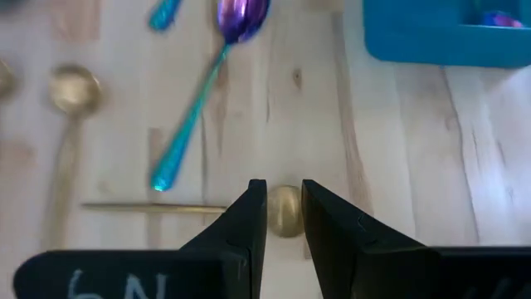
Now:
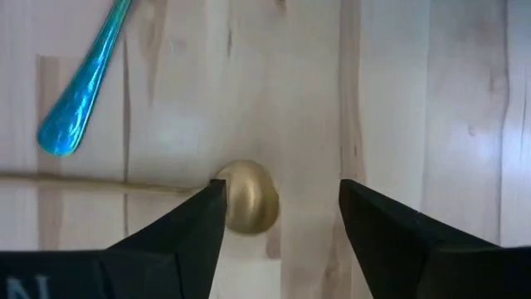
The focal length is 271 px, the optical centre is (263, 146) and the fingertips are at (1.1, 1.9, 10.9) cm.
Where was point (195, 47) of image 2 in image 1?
[247, 118]
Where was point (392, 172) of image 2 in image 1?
[387, 189]
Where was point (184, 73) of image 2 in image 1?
[240, 135]
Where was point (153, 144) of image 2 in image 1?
[222, 181]
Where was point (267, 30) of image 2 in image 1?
[292, 102]
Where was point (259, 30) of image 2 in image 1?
[286, 103]
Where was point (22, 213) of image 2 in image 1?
[136, 229]
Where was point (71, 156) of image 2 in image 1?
[167, 191]
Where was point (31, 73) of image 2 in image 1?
[144, 140]
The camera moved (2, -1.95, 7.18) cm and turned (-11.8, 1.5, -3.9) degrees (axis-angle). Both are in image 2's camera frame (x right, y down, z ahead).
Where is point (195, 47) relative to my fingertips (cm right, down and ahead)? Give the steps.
In image 1: (247, 118)
Lens distortion: small
With the camera's turn undone = (247, 118) rotated by (11.8, -1.5, 3.9) degrees = (243, 58)
Shift in x = 243 − 195 = 48 px
Pixels from centre = 243 − 263 = -20 px
Depth = (focal length × move right − pixels from centre × move ahead) / shift = (271 × 2 − (-20) × 7.18) / 48 = (542 − (-143.6)) / 48 = 685.6 / 48 = 14.3 cm
Right of the camera = (x − centre x) × depth / focal length = (195 − 263) × 14.3 / 271 = -3.6 cm
Down from the camera = (y − centre y) × depth / focal length = (47 − 146) × 14.3 / 271 = -5.2 cm
Offset = (right, down, depth) − fingertips = (-3.6, -5.2, 14.3) − (1.1, 1.9, 10.9) = (-4.7, -7.1, 3.4) cm
Is that point where the fingertips would close? no
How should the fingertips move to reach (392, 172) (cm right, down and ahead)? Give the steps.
In image 1: (387, 189)
Lens distortion: small
With the camera's turn undone = (387, 189) rotated by (11.8, -1.5, 3.9) degrees = (376, 141)
Shift in y = 141 − 172 = -31 px
Pixels from centre = 141 − 146 = -5 px
Depth = (focal length × move down − pixels from centre × move ahead) / shift = (271 × (-1.95) − (-5) × 7.18) / (-31) = (-528.45 − (-35.9)) / (-31) = -492.55 / (-31) = 15.9 cm
Right of the camera = (x − centre x) × depth / focal length = (392 − 263) × 15.9 / 271 = 7.6 cm
Down from the camera = (y − centre y) × depth / focal length = (172 − 146) × 15.9 / 271 = 1.5 cm
Offset = (right, down, depth) − fingertips = (7.6, 1.5, 15.9) − (1.1, 1.9, 10.9) = (6.5, -0.4, 5.0) cm
Is that point where the fingertips would close? no
